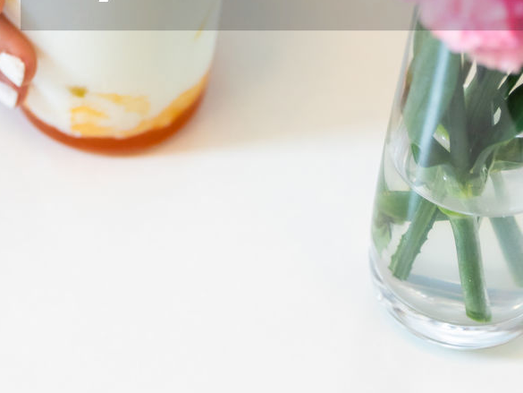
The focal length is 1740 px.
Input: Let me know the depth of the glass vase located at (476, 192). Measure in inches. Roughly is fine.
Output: 21 in
